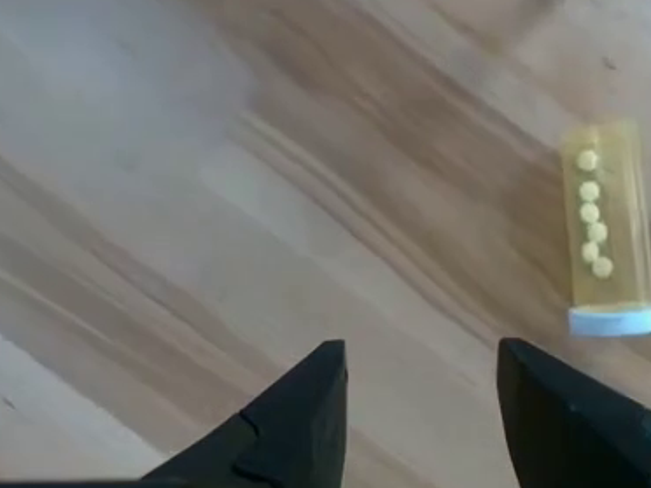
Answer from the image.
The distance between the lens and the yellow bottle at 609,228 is 18 centimetres.
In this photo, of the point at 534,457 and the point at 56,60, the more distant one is the point at 56,60.
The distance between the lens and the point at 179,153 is 20 centimetres.
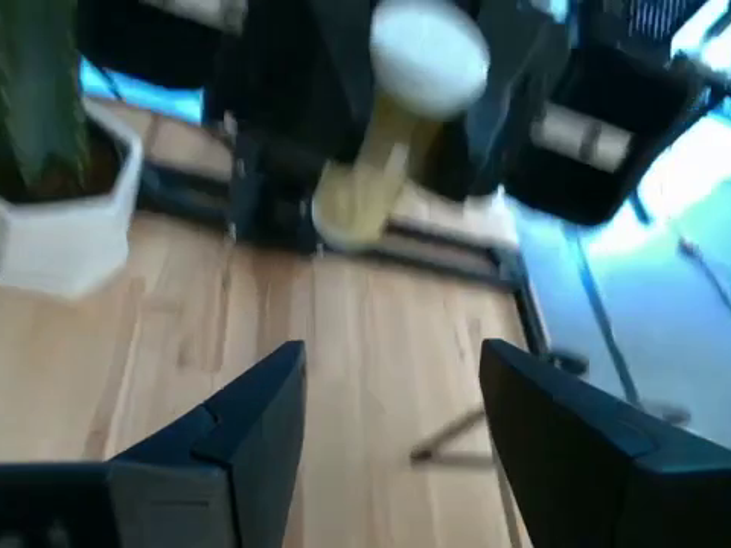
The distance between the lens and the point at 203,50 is 15 centimetres.
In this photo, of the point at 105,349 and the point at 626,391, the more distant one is the point at 626,391.
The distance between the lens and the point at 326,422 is 50 centimetres.
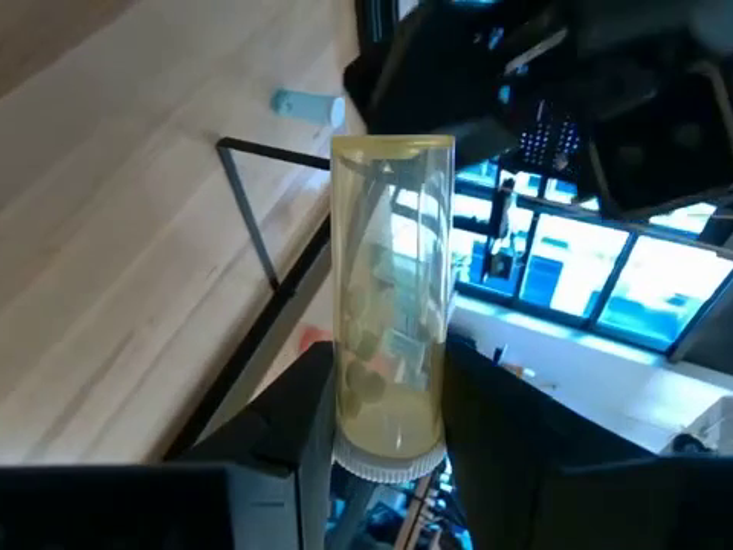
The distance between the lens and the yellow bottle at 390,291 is 10 centimetres.
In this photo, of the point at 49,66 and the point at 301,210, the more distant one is the point at 301,210.
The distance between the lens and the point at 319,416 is 8 centimetres.
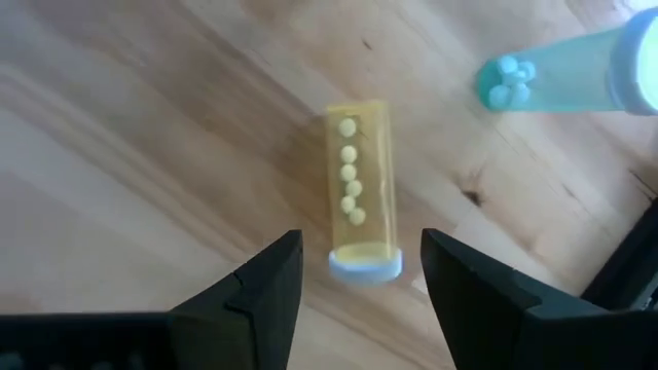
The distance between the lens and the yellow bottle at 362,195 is 13 centimetres.
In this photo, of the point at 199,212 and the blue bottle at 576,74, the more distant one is the point at 199,212.
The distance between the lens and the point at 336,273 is 13 centimetres.
